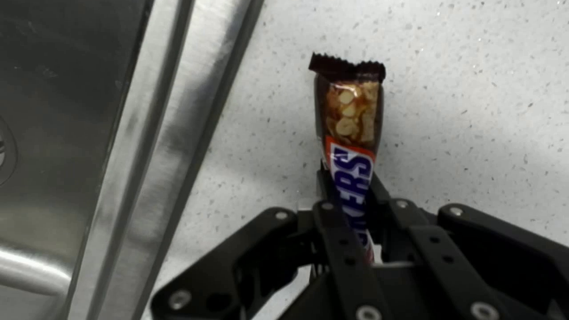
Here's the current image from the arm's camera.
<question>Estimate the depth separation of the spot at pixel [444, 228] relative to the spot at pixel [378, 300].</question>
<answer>1.7 in</answer>
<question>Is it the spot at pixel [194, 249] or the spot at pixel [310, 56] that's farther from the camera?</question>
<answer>The spot at pixel [194, 249]</answer>
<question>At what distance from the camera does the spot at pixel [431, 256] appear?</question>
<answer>3.6 in</answer>
